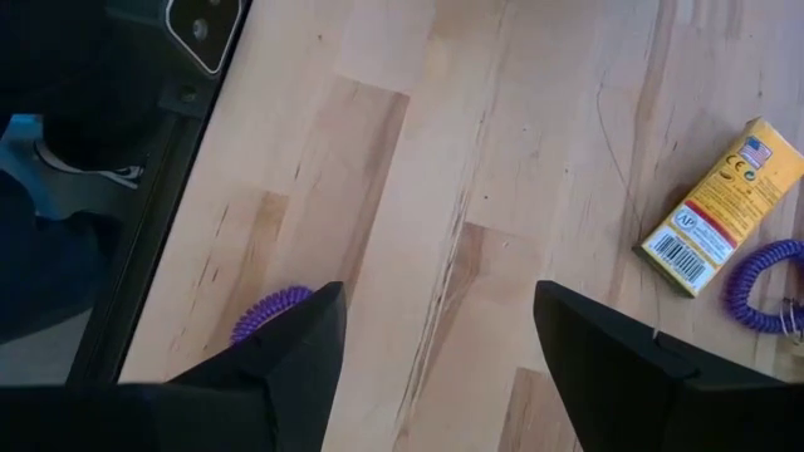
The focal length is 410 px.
Query: Taking the point where the gripper's fingers meet when closed as the origin, give the x, y, z location of the barcode in cm along the camera axes, x right, y up, z forward.
Result: (12.0, 0.7, 9.3)
Query: How far is the purple coil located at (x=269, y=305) from the closed-fingertip point along each camera axis (x right, y up, z forward)? Report x, y, z in cm, measured from the fingertips.
Result: (-7.6, -1.9, 8.1)
